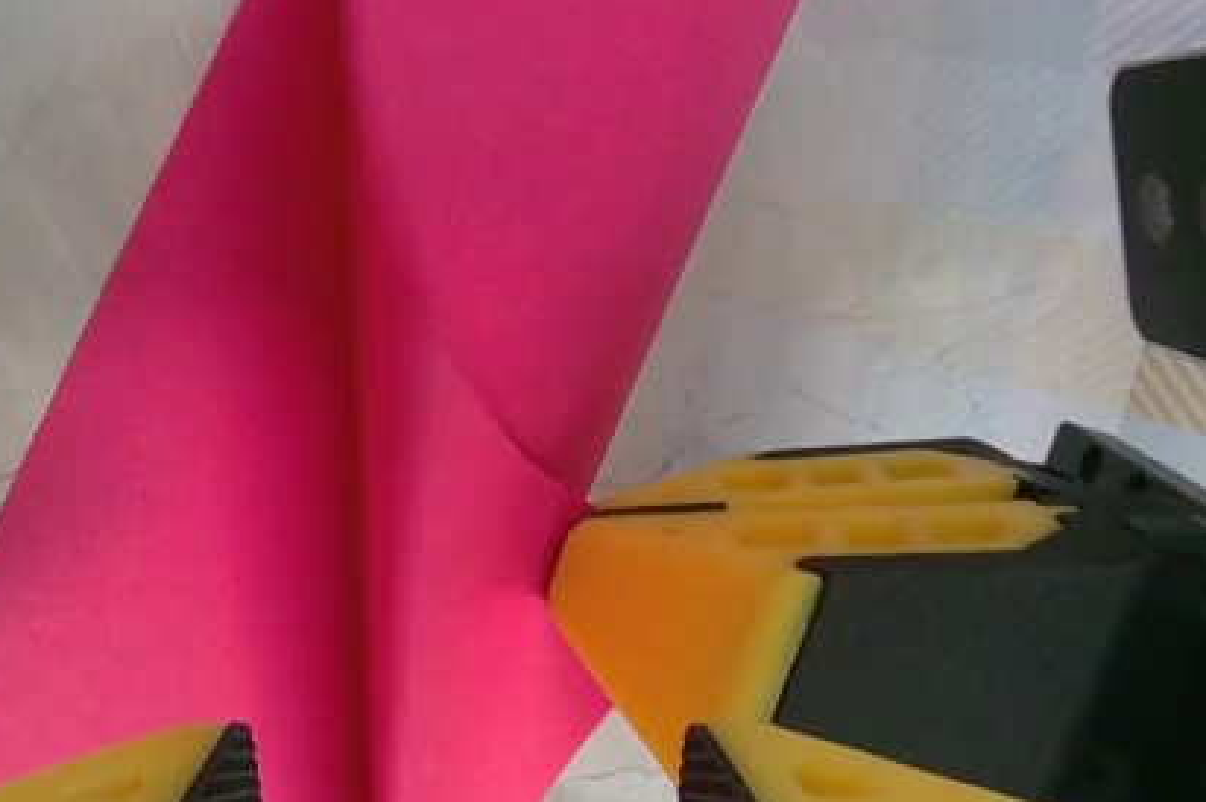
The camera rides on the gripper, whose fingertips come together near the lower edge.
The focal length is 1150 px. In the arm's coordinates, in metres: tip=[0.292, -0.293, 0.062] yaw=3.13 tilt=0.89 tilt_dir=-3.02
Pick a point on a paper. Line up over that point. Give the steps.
Paper: pixel (308, 472)
Where the gripper would land: (140, 597)
Error right in the picture ≈ 0.023 m
Error up in the picture ≈ 0.006 m
Picture right, in the arm's axes = (cos(yaw), sin(yaw)) = (cos(3.13), sin(3.13)) = (-1.000, 0.012)
Picture up, in the arm's axes = (-sin(yaw), cos(yaw)) = (-0.012, -1.000)
Move = error right × picture right + error up × picture up = 0.023 × (-1.000, 0.012) + 0.006 × (-0.012, -1.000) = (-0.023, -0.006) m
Target = tip + move = (0.292, -0.293) + (-0.023, -0.006) = (0.269, -0.299) m
Distance to move = √((-0.023)² + (-0.006)²) = 0.024 m
Lined up already (within 0.02 m)? 0.024 ≥ 0.02, so no
